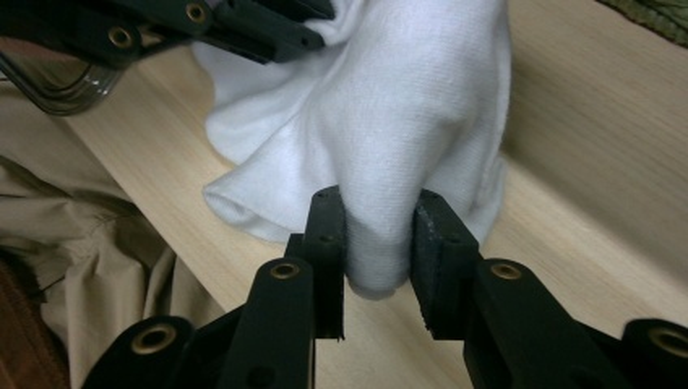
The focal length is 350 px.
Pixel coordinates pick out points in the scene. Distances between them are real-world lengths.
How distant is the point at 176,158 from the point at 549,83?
0.505 feet

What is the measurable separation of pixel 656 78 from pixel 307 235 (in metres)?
0.126

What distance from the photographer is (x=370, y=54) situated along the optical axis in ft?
0.266

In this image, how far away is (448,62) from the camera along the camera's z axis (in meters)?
0.074

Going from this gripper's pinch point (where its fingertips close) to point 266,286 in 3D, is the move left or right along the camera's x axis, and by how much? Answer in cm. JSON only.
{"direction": "left", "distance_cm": 2.2}

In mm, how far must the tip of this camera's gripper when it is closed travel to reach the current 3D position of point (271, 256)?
51

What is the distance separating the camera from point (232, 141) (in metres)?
0.137

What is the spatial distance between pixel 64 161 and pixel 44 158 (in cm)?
1.2

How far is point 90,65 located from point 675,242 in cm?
24.4

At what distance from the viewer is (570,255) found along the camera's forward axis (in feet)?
0.377

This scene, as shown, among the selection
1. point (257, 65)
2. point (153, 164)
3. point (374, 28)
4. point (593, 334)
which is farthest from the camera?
point (153, 164)

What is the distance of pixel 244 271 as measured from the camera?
0.475 ft

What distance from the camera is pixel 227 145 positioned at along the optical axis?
0.138 metres

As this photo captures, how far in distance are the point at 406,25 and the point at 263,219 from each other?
0.218 ft

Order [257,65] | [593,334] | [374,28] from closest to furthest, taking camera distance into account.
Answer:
[593,334]
[374,28]
[257,65]

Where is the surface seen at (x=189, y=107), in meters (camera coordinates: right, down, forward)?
(-0.070, -0.039, 0.160)

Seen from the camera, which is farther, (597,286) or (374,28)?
(597,286)

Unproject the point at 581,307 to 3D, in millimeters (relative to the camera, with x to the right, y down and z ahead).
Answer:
(77, 36, 113)

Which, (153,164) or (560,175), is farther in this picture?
(153,164)

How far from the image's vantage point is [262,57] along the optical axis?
0.117 metres

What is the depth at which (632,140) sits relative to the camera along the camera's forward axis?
0.374 ft

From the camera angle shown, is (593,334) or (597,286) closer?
(593,334)

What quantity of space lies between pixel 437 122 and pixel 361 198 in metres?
0.024

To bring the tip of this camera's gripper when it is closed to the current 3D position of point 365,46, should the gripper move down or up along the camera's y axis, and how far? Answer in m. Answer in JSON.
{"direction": "up", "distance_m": 0.041}

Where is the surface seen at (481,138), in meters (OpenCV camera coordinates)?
(0.036, -0.014, 0.091)

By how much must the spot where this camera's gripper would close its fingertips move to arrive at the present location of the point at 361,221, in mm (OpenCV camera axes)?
(-5, 0, -28)

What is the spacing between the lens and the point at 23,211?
0.207m
